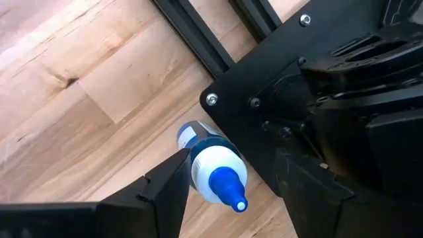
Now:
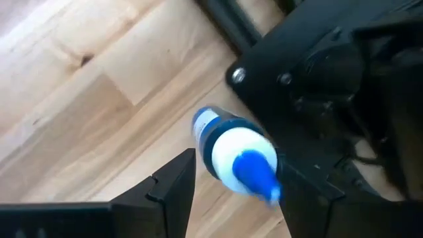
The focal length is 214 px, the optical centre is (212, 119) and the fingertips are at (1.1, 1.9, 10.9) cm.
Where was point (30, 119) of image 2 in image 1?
[15, 136]
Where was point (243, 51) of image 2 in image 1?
[217, 76]
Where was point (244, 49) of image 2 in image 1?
[217, 75]
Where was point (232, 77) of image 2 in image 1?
[206, 100]
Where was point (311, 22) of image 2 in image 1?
[279, 52]
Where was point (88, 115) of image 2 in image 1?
[71, 132]
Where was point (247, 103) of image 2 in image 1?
[219, 125]
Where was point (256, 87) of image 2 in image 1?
[227, 110]
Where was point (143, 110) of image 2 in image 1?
[124, 127]
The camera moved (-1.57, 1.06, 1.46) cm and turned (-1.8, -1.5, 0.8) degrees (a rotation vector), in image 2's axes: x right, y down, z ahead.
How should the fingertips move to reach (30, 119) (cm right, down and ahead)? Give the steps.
In image 1: (15, 136)
Lens distortion: small
Without the rotation = (15, 136) rotated by (1.8, 1.5, -0.8) degrees = (26, 132)
Shift in y = 132 - 119 = 13 px
Pixels from centre = 132 - 119 = 13 px
Depth = (focal length * move down - pixels from centre * move ahead) / shift = (214 * 1.06 - 13 * 1.46) / 13 = (226.84 - 18.98) / 13 = 207.86 / 13 = 16.0 cm
Right of the camera ~ -13.8 cm
Down from the camera ~ 0.0 cm
From the fingertips = (right, down, depth) - fingertips = (-13.8, 0.0, 16.0) - (1.1, 1.9, 10.9) = (-14.9, -1.9, 5.1) cm
Between the fingers? no
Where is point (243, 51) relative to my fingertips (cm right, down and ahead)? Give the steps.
In image 1: (217, 76)
Lens distortion: small
Without the rotation = (217, 76) rotated by (1.8, 1.5, -0.8) degrees = (222, 69)
Shift in x = 222 - 243 = -21 px
Pixels from centre = 222 - 212 = 10 px
Depth = (focal length * move right - pixels from centre * move ahead) / shift = (214 * (-1.57) - 10 * 1.46) / (-21) = (-335.98 - 14.6) / (-21) = -350.58 / (-21) = 16.7 cm
Right of the camera = (x - centre x) * depth / focal length = (243 - 212) * 16.7 / 214 = 2.4 cm
Down from the camera = (y - centre y) * depth / focal length = (51 - 119) * 16.7 / 214 = -5.3 cm
From the fingertips = (right, down, depth) - fingertips = (2.4, -5.3, 16.7) - (1.1, 1.9, 10.9) = (1.3, -7.2, 5.8) cm
Between the fingers? no
